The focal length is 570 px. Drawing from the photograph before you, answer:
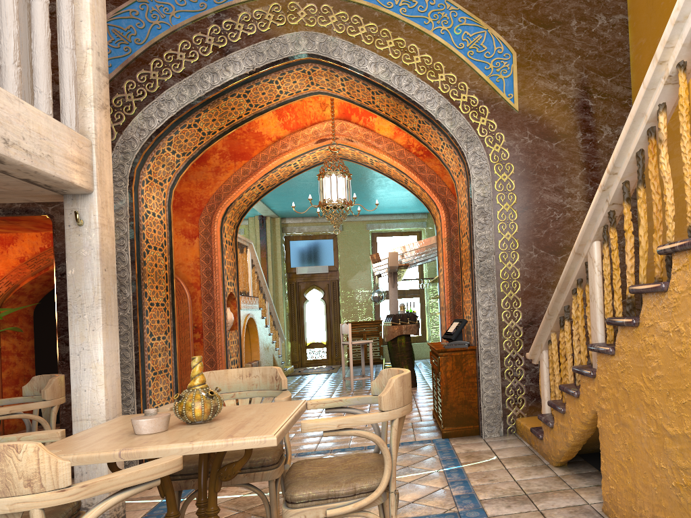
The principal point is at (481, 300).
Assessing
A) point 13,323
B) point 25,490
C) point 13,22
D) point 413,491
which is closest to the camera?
point 25,490

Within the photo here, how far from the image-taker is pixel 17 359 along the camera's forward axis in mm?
9007

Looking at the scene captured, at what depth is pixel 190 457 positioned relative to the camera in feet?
11.8

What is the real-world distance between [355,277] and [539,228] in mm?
11299

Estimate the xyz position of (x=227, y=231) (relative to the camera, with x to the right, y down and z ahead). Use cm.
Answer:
(-433, -116, 963)

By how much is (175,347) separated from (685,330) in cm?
641

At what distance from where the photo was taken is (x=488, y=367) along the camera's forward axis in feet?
21.5

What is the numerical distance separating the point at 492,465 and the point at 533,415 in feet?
4.74

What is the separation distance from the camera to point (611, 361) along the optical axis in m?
3.74

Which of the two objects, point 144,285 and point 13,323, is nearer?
point 144,285

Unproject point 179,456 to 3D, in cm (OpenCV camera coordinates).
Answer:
(-115, 59, 219)

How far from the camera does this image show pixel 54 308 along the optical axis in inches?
374

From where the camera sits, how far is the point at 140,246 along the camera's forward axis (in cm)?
619

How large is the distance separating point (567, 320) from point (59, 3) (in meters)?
4.30

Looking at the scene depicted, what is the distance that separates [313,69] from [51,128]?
358cm

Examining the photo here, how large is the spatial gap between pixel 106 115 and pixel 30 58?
54 cm

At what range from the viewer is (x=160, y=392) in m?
6.54

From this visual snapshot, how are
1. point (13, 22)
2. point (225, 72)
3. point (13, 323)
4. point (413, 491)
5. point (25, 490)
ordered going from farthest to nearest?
point (13, 323), point (225, 72), point (413, 491), point (13, 22), point (25, 490)

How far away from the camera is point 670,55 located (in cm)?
291

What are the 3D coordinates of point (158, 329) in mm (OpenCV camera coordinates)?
(-3714, 335, 6561)

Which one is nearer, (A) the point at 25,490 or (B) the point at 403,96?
(A) the point at 25,490

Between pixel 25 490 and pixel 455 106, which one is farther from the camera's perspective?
pixel 455 106

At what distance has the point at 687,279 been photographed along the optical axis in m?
2.77
